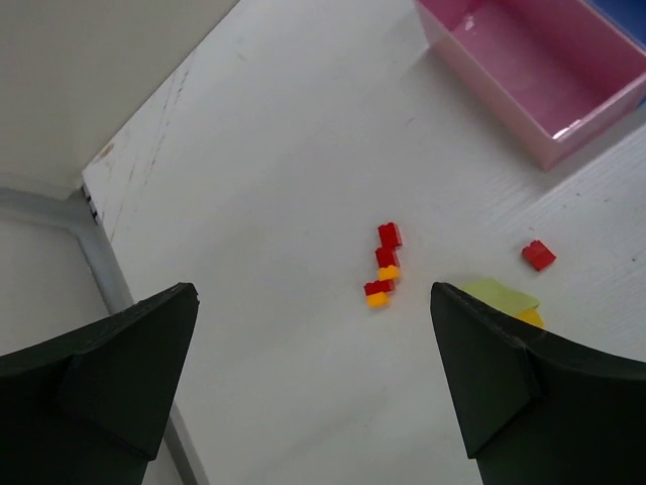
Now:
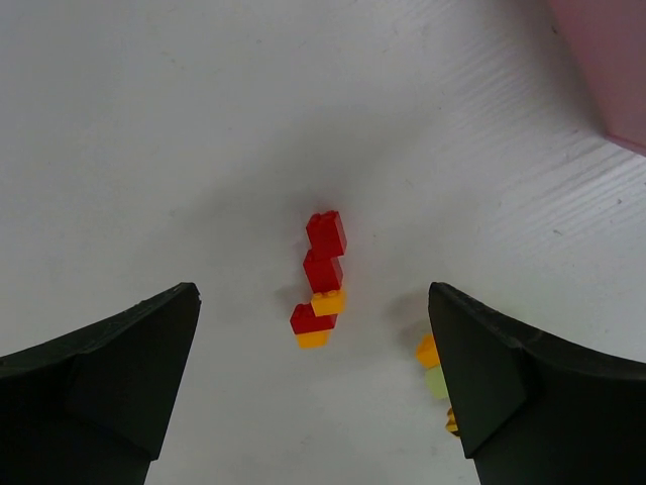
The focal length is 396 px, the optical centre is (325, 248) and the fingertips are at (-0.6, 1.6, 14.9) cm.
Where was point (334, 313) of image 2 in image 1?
[391, 278]
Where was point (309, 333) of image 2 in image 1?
[375, 294]
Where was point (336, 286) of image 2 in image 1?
[395, 264]
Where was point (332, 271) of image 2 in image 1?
[393, 256]
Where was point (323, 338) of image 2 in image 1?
[385, 299]
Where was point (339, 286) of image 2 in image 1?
[398, 265]
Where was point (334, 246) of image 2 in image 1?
[394, 243]
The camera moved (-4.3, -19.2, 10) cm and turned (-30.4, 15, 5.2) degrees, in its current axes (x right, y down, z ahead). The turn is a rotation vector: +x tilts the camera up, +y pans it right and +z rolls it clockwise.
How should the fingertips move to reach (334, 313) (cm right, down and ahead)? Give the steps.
Same point in image 1: (391, 278)
Lens distortion: small
Corrected for the turn = (391, 278) rotated by (30.4, -15, -5.2) degrees = (278, 52)
Disparity in y = 52 − 313 = -261 px
Pixels from centre = 52 − 248 = -196 px
Depth = (focal length × move down − pixels from centre × move ahead) ÷ disparity = (396 × (-19.2) − (-196) × 10) ÷ (-261) = (-7603.2 − (-1960)) ÷ (-261) = -5643.2 ÷ (-261) = 21.6 cm
Right of the camera = (x − centre x) × depth ÷ focal length = (334 − 325) × 21.6 ÷ 396 = 0.5 cm
Down from the camera = (y − centre y) × depth ÷ focal length = (313 − 248) × 21.6 ÷ 396 = 3.5 cm
From the fingertips = (right, down, depth) − fingertips = (0.5, 3.5, 21.6) − (-0.6, 1.6, 14.9) = (1.1, 1.9, 6.7) cm
If I closed now, would that point be between the fingertips? no
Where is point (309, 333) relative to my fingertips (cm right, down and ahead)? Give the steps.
Same point in image 1: (375, 294)
Lens distortion: small
Corrected for the turn = (375, 294) rotated by (30.4, -15, -5.2) degrees = (262, 72)
Disparity in y = 72 − 333 = -261 px
Pixels from centre = 72 − 248 = -176 px
Depth = (focal length × move down − pixels from centre × move ahead) ÷ disparity = (396 × (-19.2) − (-176) × 10) ÷ (-261) = (-7603.2 − (-1760)) ÷ (-261) = -5843.2 ÷ (-261) = 22.4 cm
Right of the camera = (x − centre x) × depth ÷ focal length = (309 − 325) × 22.4 ÷ 396 = -0.9 cm
Down from the camera = (y − centre y) × depth ÷ focal length = (333 − 248) × 22.4 ÷ 396 = 4.8 cm
From the fingertips = (right, down, depth) − fingertips = (-0.9, 4.8, 22.4) − (-0.6, 1.6, 14.9) = (-0.3, 3.2, 7.5) cm
If I closed now, would that point be between the fingertips? no
